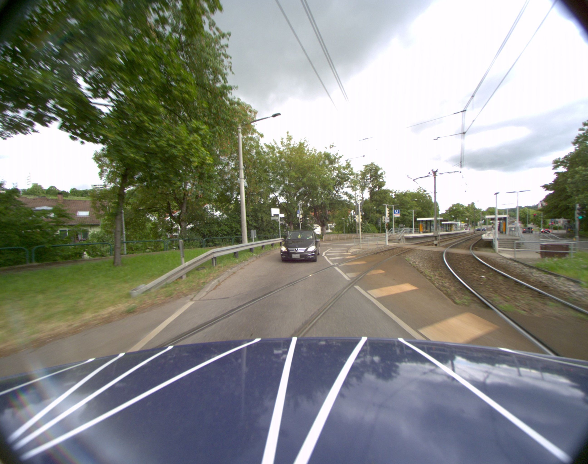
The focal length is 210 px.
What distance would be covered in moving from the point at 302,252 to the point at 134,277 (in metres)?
7.26

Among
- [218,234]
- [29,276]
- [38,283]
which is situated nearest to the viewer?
[38,283]

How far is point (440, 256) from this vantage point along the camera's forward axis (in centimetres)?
1295

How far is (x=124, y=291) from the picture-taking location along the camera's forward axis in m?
5.43

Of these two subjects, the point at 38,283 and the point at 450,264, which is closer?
the point at 38,283

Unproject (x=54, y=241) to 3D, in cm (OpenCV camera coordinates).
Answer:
(-1196, 37, 1024)

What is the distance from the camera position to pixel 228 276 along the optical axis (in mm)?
7025

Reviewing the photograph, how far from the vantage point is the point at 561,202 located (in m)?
38.7

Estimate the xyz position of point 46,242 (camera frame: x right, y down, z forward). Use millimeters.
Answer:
(-12680, 443, 10511)

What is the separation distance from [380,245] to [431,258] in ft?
28.5

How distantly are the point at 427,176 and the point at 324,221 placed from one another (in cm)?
1635

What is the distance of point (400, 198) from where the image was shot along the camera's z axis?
2423 inches

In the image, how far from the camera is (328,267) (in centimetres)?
893

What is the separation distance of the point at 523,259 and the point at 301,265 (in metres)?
11.9

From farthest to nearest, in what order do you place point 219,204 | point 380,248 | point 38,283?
1. point 219,204
2. point 380,248
3. point 38,283

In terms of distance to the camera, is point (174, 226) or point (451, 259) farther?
point (174, 226)

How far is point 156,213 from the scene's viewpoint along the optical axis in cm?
2018

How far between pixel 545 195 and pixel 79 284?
78.9m

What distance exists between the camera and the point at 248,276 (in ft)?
25.0

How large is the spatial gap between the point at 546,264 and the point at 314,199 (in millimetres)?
22368

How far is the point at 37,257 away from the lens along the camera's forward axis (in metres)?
10.3

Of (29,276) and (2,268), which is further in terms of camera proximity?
(2,268)

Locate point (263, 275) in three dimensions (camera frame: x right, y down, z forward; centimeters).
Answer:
(-121, 154, 780)
